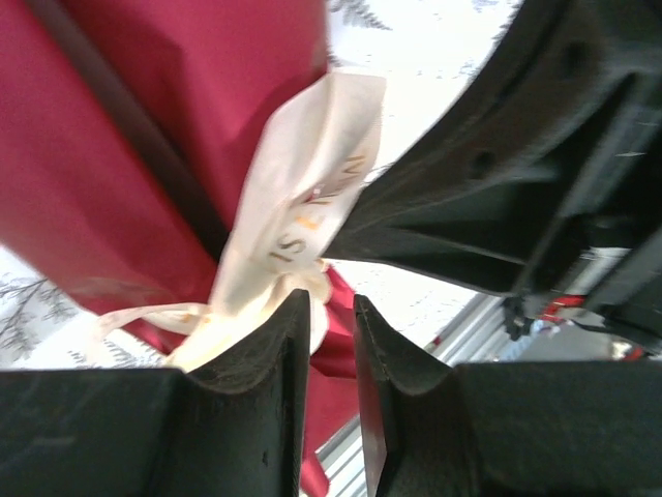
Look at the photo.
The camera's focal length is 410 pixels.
how far r the fingers from the cream ribbon near (316, 154)
Tell me briefly.
Distance is 2.1 in.
